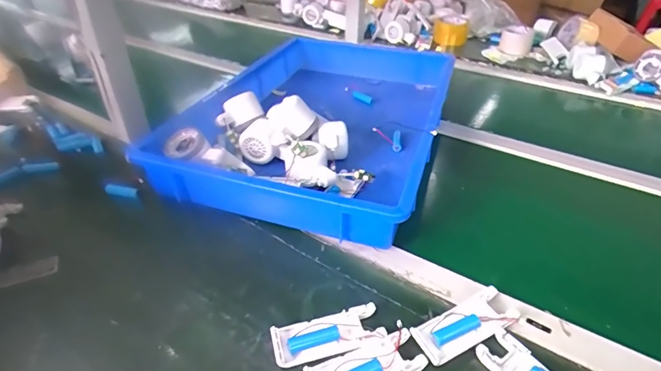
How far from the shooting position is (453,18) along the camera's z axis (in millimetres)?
1101

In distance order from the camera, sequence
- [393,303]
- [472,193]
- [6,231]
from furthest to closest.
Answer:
[472,193], [6,231], [393,303]

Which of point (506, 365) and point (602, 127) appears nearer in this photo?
point (506, 365)

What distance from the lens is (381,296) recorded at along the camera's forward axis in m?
0.425

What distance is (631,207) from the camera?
724 millimetres

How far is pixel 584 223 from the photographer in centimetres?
75.4

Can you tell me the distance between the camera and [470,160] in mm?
721

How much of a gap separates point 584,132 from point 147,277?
97.8cm

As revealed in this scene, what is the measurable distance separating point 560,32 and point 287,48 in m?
0.691

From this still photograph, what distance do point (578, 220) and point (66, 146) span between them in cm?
92.2

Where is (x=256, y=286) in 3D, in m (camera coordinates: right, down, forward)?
(-0.081, 0.111, 0.436)

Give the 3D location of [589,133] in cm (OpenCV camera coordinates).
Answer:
(61.2, -12.4, 94.2)

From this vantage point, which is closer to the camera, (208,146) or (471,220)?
(208,146)

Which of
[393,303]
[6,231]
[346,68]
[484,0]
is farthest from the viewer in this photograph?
[484,0]

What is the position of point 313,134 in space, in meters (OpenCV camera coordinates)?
(-0.024, -0.074, 0.576)

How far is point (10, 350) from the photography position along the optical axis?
0.372m

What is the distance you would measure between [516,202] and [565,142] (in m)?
0.365

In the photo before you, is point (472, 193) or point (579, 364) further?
point (472, 193)

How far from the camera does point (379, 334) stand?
0.379 metres

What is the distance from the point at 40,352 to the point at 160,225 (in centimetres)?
17.5

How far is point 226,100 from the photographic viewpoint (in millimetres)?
610

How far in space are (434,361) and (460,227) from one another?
0.442m

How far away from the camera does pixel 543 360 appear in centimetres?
37.2
